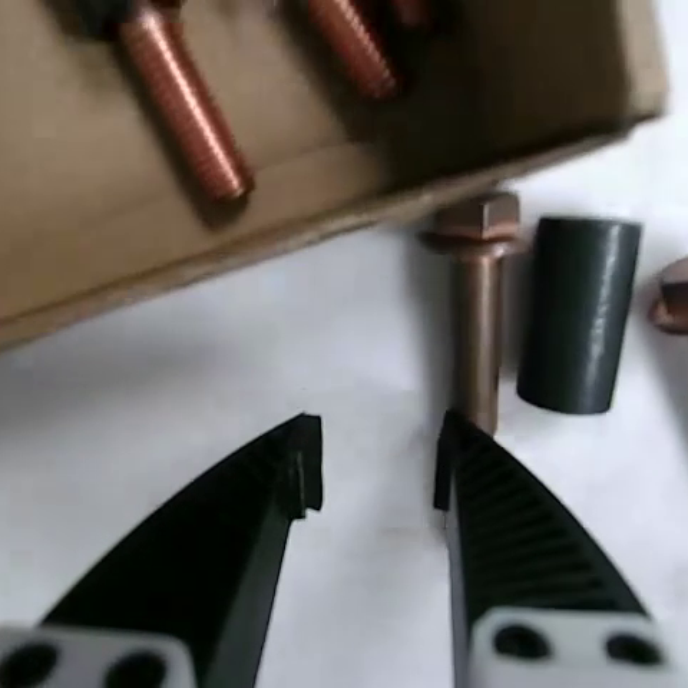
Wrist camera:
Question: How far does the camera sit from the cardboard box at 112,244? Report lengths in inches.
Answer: Depth: 4.8in.

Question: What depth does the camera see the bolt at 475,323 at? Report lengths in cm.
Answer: The bolt at 475,323 sits about 12.1cm away.

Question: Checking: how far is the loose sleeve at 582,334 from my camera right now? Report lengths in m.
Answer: The loose sleeve at 582,334 sits about 0.114m away.

